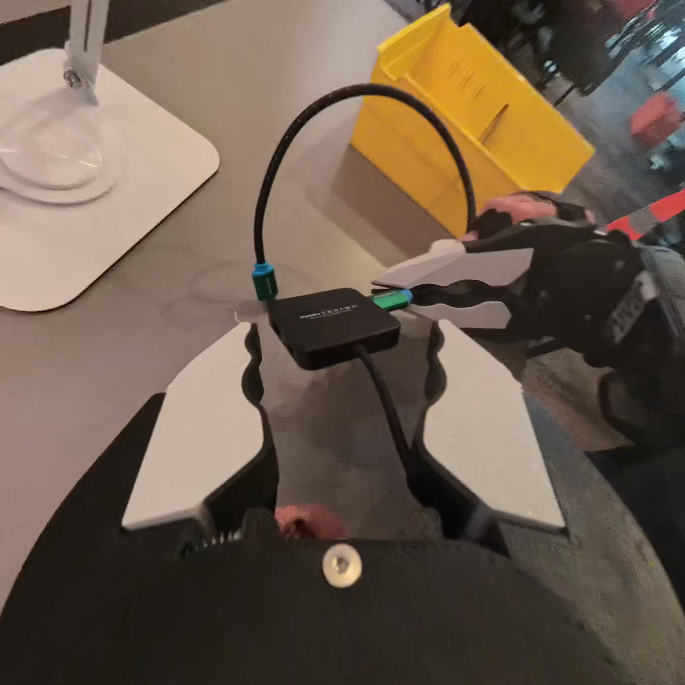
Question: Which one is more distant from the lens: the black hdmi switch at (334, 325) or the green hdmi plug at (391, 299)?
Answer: The green hdmi plug.

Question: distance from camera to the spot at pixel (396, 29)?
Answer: ~21.7 inches.

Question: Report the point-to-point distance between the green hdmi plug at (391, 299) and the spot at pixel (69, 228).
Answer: ~9.8 inches.

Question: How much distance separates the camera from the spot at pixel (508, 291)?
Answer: ~8.7 inches.

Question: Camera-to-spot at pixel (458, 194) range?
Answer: ~14.9 inches.

